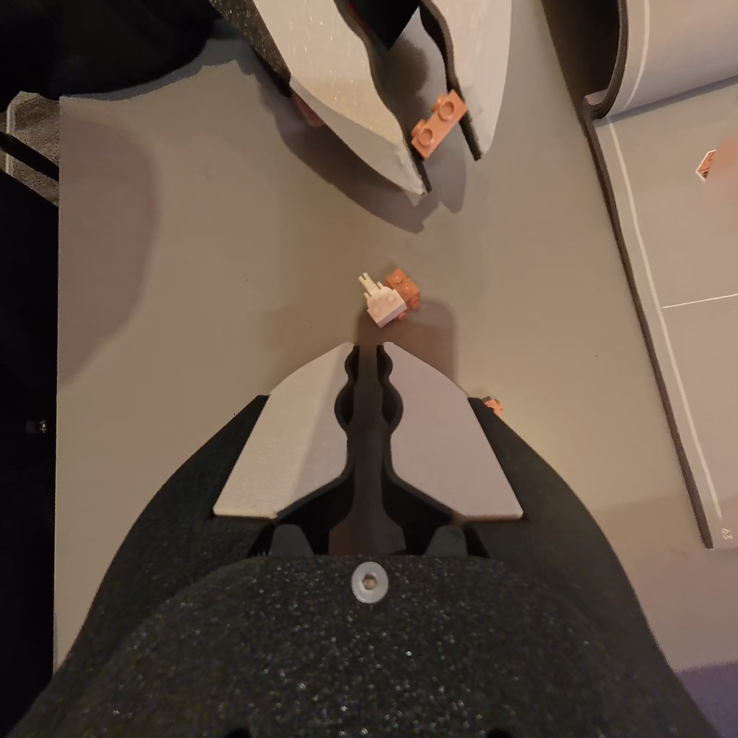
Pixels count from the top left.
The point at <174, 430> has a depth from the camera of 174 millimeters.
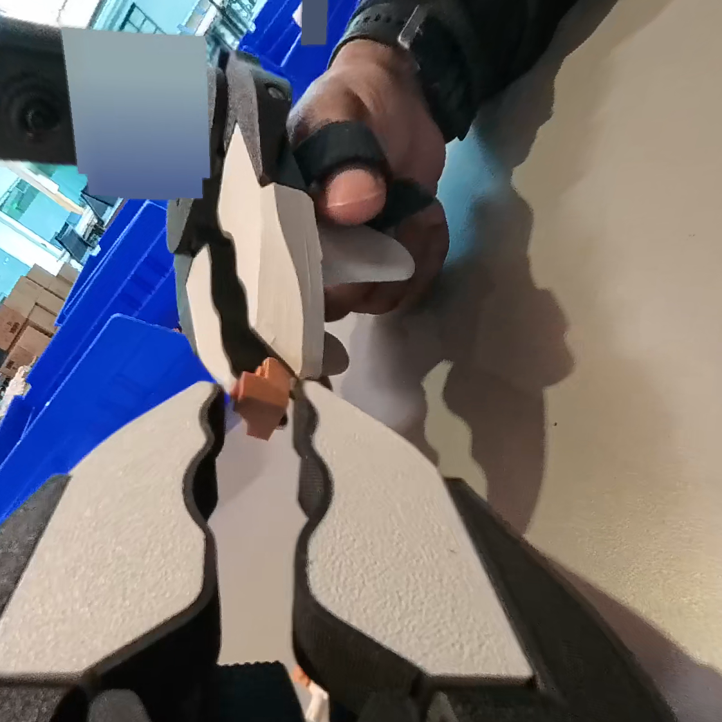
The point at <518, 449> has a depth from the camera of 184 millimeters.
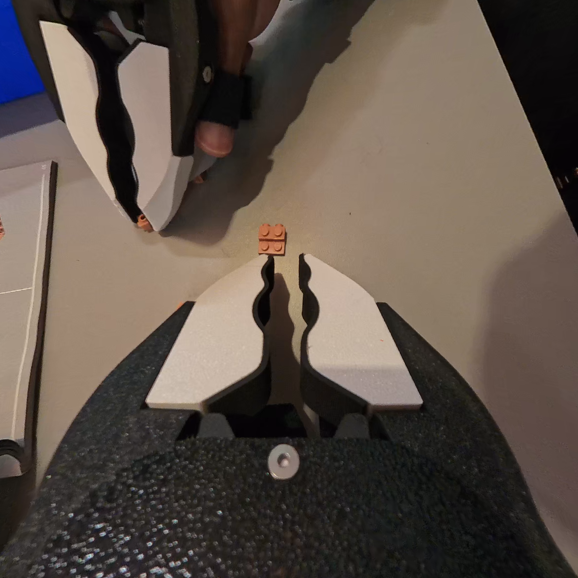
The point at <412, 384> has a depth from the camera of 68 millimeters.
